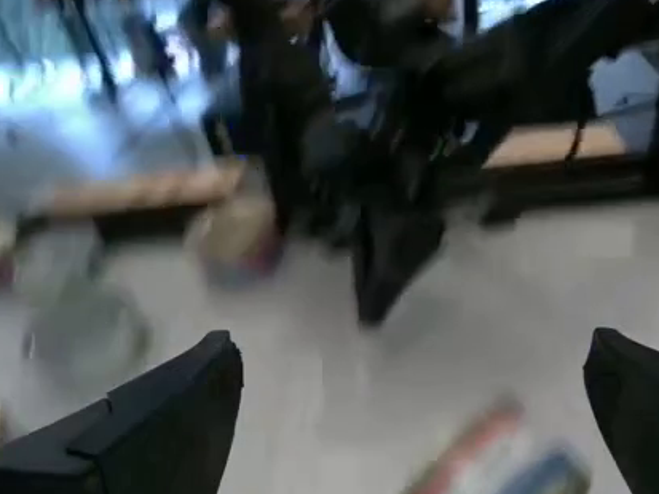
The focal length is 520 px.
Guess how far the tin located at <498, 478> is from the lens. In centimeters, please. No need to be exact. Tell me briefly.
The distance between the lens and the tin located at <498, 478> is 20 cm.
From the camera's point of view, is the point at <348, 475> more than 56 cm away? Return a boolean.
false
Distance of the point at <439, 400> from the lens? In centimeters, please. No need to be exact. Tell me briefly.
The point at <439, 400> lies at roughly 33 cm from the camera.
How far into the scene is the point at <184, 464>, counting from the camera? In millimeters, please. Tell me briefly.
The point at <184, 464> appears at a camera distance of 79 mm.
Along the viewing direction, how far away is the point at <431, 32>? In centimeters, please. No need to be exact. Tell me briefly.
Along the camera's viewing axis, the point at <431, 32> is 38 cm out.
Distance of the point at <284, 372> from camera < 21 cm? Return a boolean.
false
